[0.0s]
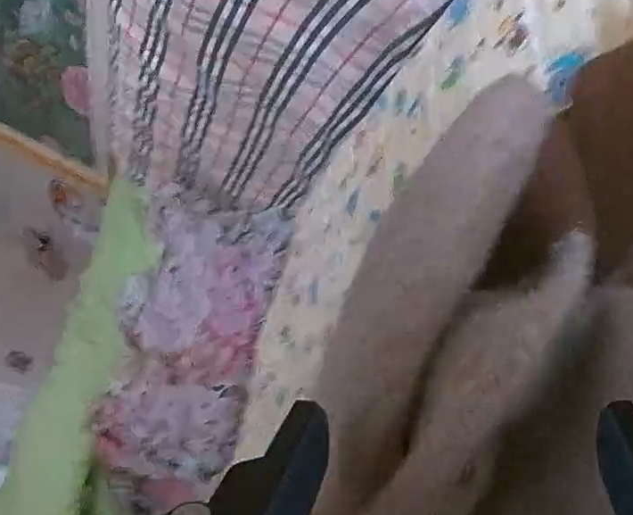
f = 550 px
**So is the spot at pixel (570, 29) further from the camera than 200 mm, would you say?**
yes

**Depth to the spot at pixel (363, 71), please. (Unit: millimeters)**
about 499 mm

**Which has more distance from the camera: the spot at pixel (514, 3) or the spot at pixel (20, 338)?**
the spot at pixel (20, 338)

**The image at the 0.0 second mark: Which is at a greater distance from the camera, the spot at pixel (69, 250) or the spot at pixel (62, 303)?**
the spot at pixel (62, 303)

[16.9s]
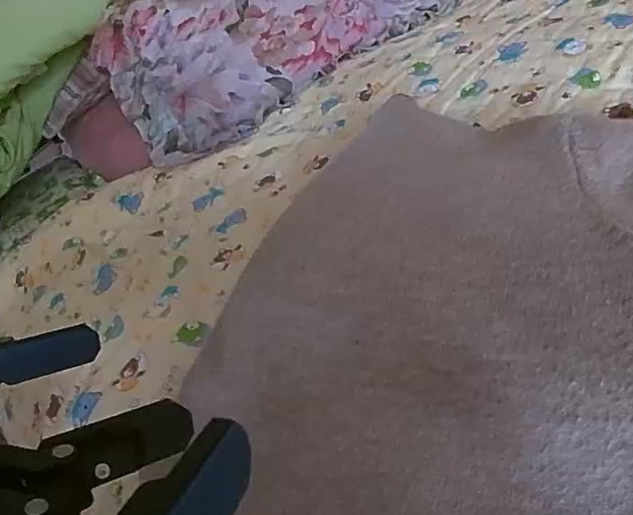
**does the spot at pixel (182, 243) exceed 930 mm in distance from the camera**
no

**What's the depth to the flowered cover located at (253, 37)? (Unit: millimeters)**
about 624 mm

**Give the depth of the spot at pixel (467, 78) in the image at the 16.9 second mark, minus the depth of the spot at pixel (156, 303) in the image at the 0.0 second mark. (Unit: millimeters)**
-343 mm

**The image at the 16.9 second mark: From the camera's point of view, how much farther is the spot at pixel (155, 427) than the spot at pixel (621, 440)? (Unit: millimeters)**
about 37 mm

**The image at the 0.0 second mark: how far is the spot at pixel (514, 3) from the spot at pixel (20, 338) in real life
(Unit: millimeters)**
about 3332 mm

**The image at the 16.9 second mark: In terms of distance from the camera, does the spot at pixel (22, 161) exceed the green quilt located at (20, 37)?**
yes

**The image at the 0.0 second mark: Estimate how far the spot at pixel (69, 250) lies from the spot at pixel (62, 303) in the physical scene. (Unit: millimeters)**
about 641 mm

